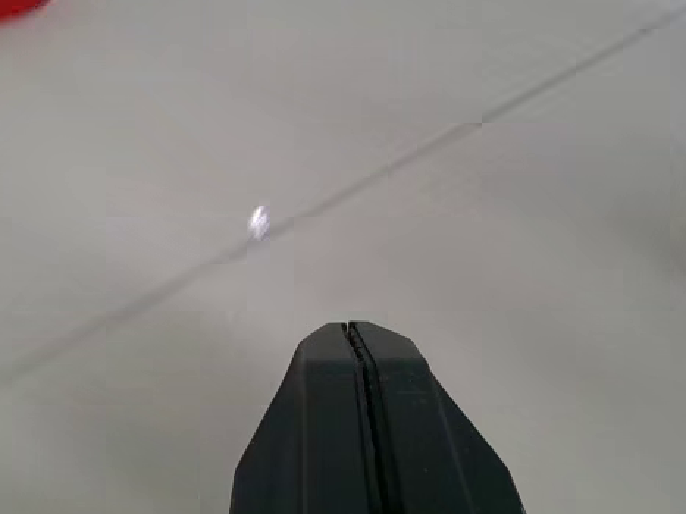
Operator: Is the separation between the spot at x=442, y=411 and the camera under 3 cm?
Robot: No
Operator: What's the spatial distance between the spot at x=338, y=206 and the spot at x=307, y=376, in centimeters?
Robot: 13.5 cm
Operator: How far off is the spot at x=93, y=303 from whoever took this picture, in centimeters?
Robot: 16.1 cm
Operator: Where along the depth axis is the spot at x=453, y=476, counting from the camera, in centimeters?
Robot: 6.0 cm
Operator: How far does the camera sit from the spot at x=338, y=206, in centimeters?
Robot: 20.4 cm
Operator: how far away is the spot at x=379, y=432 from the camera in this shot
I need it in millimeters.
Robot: 65 mm
